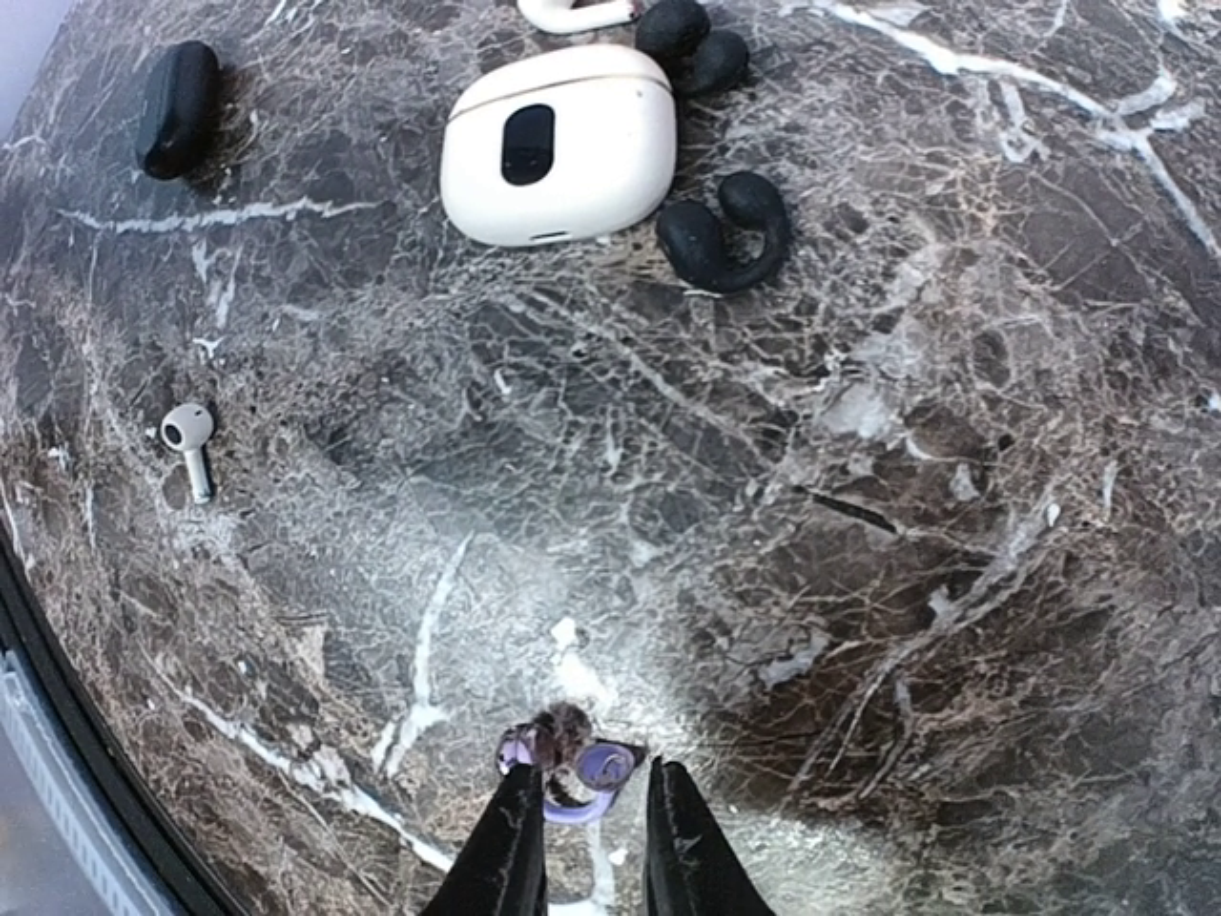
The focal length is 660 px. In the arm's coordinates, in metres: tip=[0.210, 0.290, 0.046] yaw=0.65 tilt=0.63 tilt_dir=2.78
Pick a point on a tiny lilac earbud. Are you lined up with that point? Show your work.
Tiny lilac earbud: pixel (187, 428)
Spot straight below the gripper: (661, 722)
Offset right in the picture ≈ -0.145 m
Offset up in the picture ≈ 0.069 m
Picture right, in the arm's axes = (cos(yaw), sin(yaw)) = (cos(0.65), sin(0.65)) = (0.796, 0.605)
Picture up, in the arm's axes = (-sin(yaw), cos(yaw)) = (-0.605, 0.796)
Move = offset right * picture right + offset up * picture up = -0.145 * (0.796, 0.605) + 0.069 * (-0.605, 0.796) = (-0.157, -0.033) m
New position = tip + move = (0.210, 0.290) + (-0.157, -0.033) = (0.053, 0.257) m
Length of the move = sqrt((-0.157)^2 + (-0.033)^2) = 0.160 m
Lined up (within 0.02 m)? 0.160 >= 0.02, so no
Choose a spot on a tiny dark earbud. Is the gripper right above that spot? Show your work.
Tiny dark earbud: pixel (689, 228)
Spot straight below the gripper: (661, 722)
Offset right in the picture ≈ 0.011 m
Offset up in the picture ≈ 0.097 m
Picture right, in the arm's axes = (cos(yaw), sin(yaw)) = (cos(0.65), sin(0.65)) = (0.796, 0.605)
Picture up, in the arm's axes = (-sin(yaw), cos(yaw)) = (-0.605, 0.796)
Move = offset right * picture right + offset up * picture up = 0.011 * (0.796, 0.605) + 0.097 * (-0.605, 0.796) = (-0.050, 0.084) m
New position = tip + move = (0.210, 0.290) + (-0.050, 0.084) = (0.160, 0.374) m
Length of the move = sqrt((-0.050)^2 + 0.084^2) = 0.098 m
Lined up (within 0.02 m)? 0.098 >= 0.02, so no
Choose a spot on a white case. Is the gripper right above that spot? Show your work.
White case: pixel (607, 96)
Spot straight below the gripper: (661, 722)
Offset right in the picture ≈ -0.002 m
Offset up in the picture ≈ 0.126 m
Picture right, in the arm's axes = (cos(yaw), sin(yaw)) = (cos(0.65), sin(0.65)) = (0.796, 0.605)
Picture up, in the arm's axes = (-sin(yaw), cos(yaw)) = (-0.605, 0.796)
Move = offset right * picture right + offset up * picture up = -0.002 * (0.796, 0.605) + 0.126 * (-0.605, 0.796) = (-0.078, 0.099) m
New position = tip + move = (0.210, 0.290) + (-0.078, 0.099) = (0.132, 0.389) m
Length of the move = sqrt((-0.078)^2 + 0.099^2) = 0.126 m
Lined up (within 0.02 m)? 0.126 >= 0.02, so no
